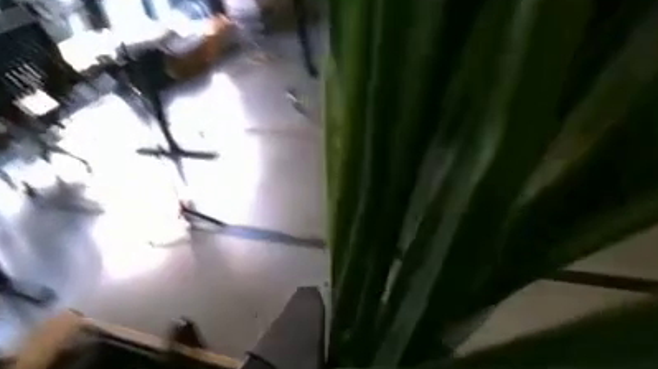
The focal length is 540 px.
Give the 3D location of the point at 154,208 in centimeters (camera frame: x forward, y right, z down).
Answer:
(303.1, -101.2, 13.8)

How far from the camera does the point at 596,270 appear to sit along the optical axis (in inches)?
79.15

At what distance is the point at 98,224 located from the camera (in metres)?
2.978

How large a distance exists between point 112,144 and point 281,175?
163.5 centimetres

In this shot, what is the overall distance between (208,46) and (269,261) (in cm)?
334.9

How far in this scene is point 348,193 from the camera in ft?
0.305

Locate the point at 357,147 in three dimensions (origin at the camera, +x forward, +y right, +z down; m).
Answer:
(0.093, 0.005, -0.006)

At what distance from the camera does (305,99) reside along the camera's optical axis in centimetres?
402.0

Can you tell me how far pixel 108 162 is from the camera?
373.9 cm

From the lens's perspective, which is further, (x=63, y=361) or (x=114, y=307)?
(x=114, y=307)

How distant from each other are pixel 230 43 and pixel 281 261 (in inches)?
141.23

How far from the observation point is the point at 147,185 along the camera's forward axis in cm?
330.9

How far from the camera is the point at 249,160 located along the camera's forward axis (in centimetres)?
334.7

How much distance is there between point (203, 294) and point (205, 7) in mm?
4027

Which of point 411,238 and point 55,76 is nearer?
point 411,238

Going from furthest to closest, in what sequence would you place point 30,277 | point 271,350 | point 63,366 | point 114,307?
point 30,277
point 114,307
point 63,366
point 271,350

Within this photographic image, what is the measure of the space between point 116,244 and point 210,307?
2.905 feet

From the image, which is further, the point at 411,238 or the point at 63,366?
the point at 63,366

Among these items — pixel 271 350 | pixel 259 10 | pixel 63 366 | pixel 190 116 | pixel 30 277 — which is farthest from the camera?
pixel 259 10

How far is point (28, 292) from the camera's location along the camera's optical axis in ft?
8.183

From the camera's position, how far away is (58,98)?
2.424 metres

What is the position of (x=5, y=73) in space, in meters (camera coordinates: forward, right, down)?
(2.169, -1.350, -0.466)

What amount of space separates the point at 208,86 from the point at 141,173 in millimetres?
1535
